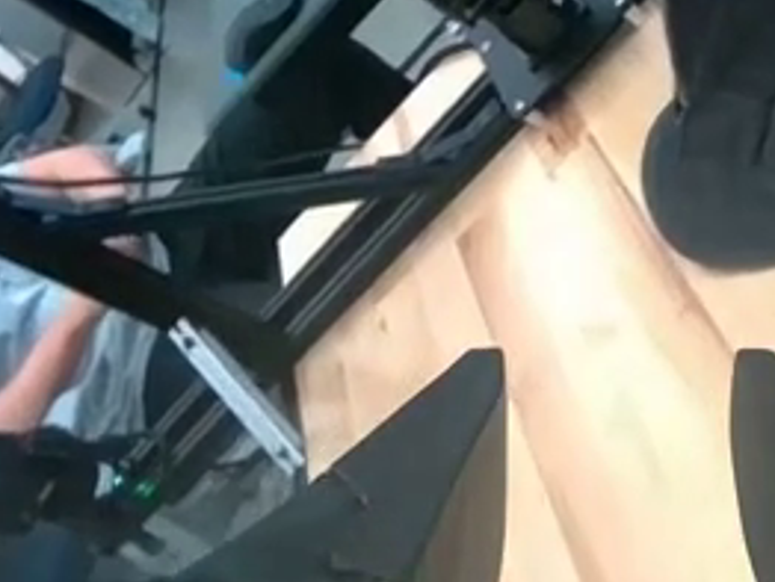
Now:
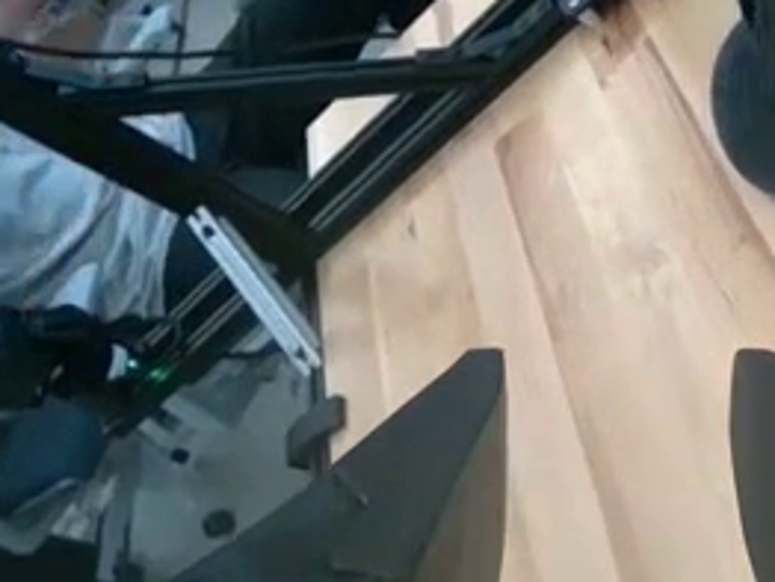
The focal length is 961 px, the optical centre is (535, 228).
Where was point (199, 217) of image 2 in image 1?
[180, 329]
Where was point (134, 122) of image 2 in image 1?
[114, 244]
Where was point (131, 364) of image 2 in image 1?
[117, 481]
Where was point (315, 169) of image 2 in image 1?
[288, 277]
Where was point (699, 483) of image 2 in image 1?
[662, 535]
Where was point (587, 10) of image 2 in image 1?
[532, 111]
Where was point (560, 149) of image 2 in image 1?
[516, 240]
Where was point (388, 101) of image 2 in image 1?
[355, 208]
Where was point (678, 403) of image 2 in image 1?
[638, 464]
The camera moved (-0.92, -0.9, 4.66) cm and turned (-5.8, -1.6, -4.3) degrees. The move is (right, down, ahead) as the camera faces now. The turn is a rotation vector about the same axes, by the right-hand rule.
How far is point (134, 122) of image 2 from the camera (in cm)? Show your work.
Same point in image 1: (114, 244)
Lens distortion: small
Without the rotation = (114, 244) rotated by (5.8, 1.6, 4.3) degrees = (147, 117)
Shift in x = 147 - 134 = 13 px
Pixels from centre = 147 - 535 = -388 px
Depth = (focal length · move right - pixels from centre · move ahead) / shift = (961 · (-0.92) - (-388) · 4.66) / 13 = (-884.12 - (-1808.08)) / 13 = 923.96 / 13 = 71.1 cm
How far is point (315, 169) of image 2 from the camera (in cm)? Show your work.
Same point in image 1: (288, 277)
Lens distortion: small
Without the rotation = (288, 277) rotated by (5.8, 1.6, 4.3) degrees = (317, 162)
Shift in y = 162 - 169 = -7 px, too small to triangulate
Estimated depth ≈ 84.8 cm
